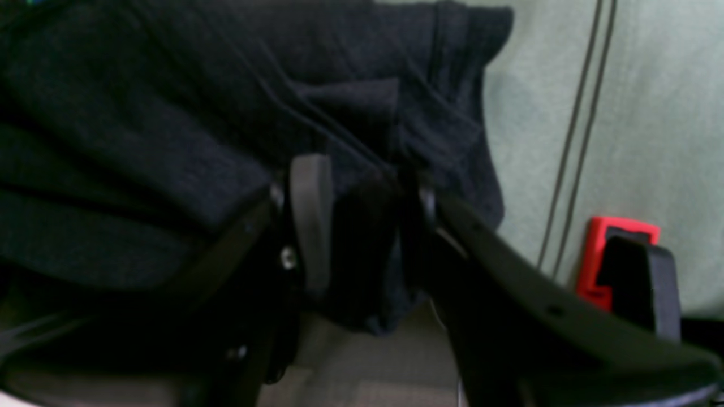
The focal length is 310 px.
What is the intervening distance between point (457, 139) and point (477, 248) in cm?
6.2

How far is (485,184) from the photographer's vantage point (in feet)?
0.47

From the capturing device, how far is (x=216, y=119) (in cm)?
11.4

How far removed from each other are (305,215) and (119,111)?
0.09 metres

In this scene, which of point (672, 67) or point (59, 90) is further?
point (672, 67)

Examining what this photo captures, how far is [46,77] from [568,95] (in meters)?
0.22

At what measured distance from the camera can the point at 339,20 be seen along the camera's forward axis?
0.340ft

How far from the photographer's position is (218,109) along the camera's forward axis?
11.2cm

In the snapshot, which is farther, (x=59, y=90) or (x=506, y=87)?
(x=506, y=87)

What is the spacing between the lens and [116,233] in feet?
0.43

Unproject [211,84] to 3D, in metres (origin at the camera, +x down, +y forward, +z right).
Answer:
(-0.042, 0.109, -0.053)

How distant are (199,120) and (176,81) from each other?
0.01 m

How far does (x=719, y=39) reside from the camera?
150 mm

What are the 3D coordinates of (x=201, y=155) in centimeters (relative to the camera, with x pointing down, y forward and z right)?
(-1.8, 11.5, -6.0)

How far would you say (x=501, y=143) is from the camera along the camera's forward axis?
152 mm

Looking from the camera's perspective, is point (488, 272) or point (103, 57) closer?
point (488, 272)

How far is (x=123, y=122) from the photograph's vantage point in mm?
116

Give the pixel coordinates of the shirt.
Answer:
(362, 249)
